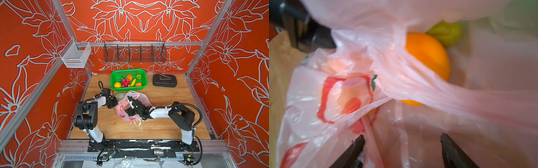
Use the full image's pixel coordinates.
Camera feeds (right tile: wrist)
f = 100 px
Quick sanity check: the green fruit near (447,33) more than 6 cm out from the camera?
yes
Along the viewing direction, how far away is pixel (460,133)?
approximately 11.3 cm
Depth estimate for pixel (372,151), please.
approximately 11.7 cm
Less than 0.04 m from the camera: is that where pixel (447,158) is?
no
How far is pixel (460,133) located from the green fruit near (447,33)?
approximately 11.2 cm
